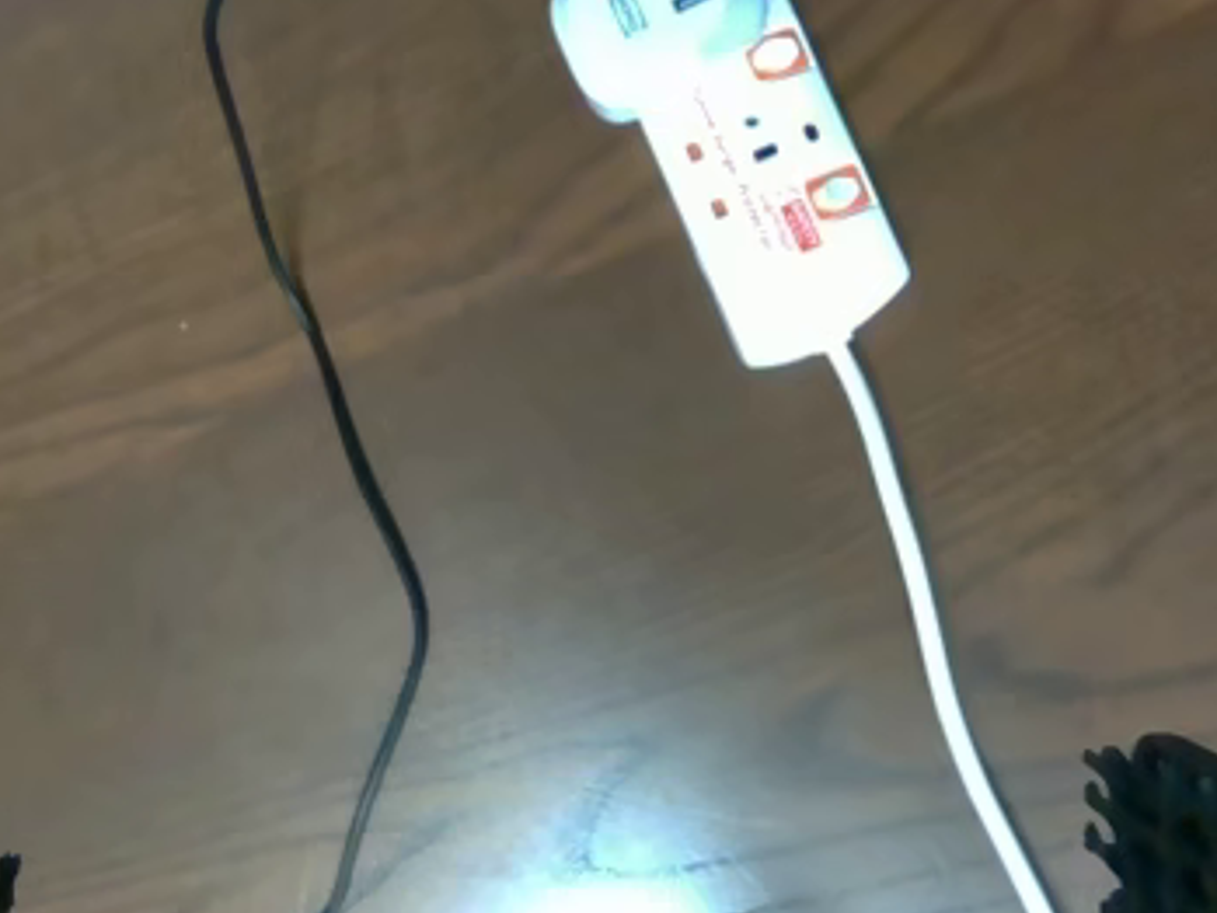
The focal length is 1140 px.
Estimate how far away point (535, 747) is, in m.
0.442
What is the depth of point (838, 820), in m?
0.421
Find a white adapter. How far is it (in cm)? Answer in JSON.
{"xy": [695, 60], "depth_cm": 37.5}
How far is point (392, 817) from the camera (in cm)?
45.3
